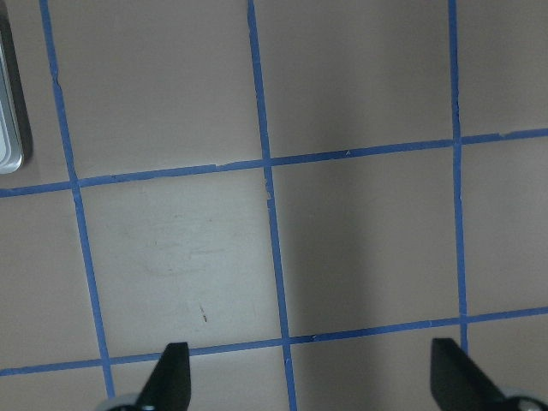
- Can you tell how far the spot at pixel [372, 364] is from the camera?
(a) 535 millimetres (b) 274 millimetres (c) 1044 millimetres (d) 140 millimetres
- a
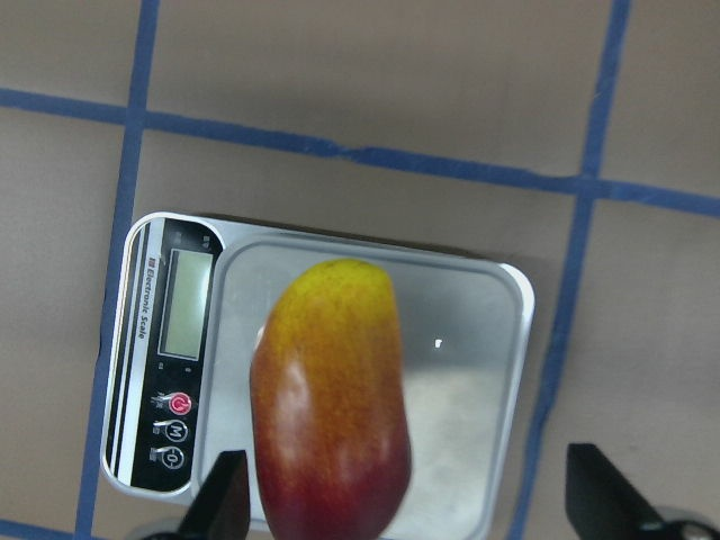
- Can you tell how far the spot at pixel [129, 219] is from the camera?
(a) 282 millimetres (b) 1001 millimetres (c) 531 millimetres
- a
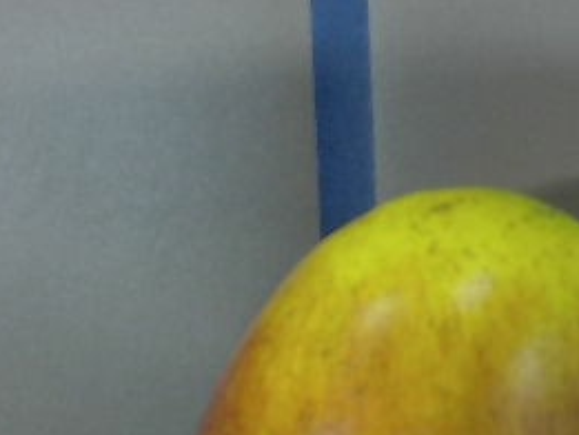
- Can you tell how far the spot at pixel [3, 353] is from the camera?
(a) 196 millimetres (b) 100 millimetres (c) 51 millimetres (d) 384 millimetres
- a
